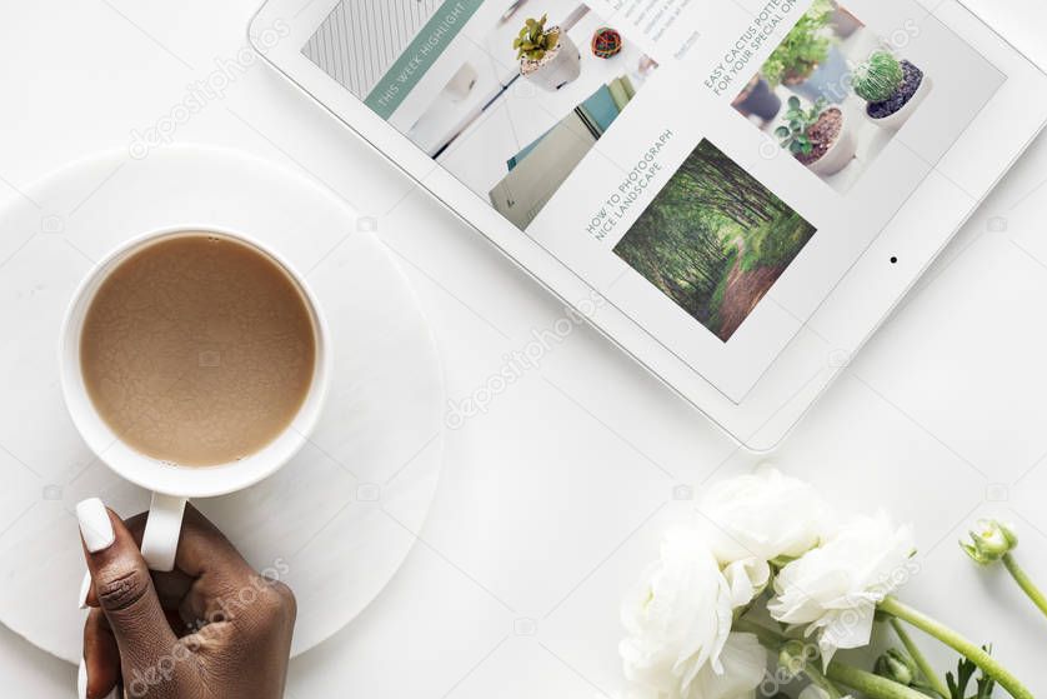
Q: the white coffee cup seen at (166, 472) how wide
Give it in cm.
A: 8.9 cm
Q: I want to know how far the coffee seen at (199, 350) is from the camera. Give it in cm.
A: 52.0 cm
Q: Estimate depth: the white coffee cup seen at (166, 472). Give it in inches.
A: 20.2 in
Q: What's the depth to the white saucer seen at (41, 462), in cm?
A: 53.6 cm
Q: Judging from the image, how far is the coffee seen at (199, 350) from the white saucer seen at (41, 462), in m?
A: 0.074 m
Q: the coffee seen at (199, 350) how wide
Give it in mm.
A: 84 mm
